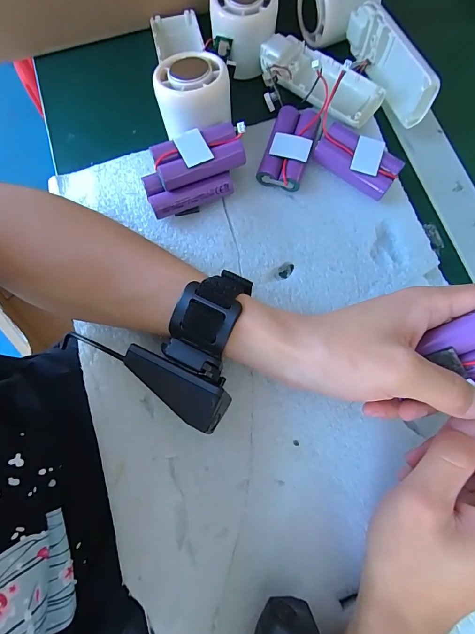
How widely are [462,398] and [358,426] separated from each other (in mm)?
85

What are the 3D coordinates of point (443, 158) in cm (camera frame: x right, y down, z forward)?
(18.1, -13.9, 30.4)

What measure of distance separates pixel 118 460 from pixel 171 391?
2.72 inches

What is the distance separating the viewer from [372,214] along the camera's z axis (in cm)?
27.9

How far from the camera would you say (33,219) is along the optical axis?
0.711 ft

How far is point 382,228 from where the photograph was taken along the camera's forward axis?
0.913ft

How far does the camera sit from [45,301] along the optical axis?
230 mm

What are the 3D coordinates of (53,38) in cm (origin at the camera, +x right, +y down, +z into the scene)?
(-17.2, -26.0, 32.4)

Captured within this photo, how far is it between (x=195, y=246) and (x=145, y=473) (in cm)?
16.8

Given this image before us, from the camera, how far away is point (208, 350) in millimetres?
208

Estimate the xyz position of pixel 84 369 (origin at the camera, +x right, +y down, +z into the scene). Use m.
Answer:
(-0.112, 0.038, 0.254)

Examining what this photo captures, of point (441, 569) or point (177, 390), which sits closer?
point (441, 569)

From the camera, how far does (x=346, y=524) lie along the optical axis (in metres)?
0.223

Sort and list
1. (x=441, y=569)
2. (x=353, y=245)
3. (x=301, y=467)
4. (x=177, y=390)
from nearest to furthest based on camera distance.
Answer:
1. (x=441, y=569)
2. (x=177, y=390)
3. (x=301, y=467)
4. (x=353, y=245)

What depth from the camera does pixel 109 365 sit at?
0.252m

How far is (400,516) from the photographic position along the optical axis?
0.566ft

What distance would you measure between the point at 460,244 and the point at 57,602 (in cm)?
41.5

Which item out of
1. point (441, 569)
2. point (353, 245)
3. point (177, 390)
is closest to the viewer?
point (441, 569)

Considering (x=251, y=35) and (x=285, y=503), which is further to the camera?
(x=251, y=35)

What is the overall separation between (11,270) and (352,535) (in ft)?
0.894

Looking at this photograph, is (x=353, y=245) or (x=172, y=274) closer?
(x=172, y=274)

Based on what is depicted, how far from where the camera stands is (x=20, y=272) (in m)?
0.215

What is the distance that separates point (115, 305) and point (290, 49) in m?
0.266
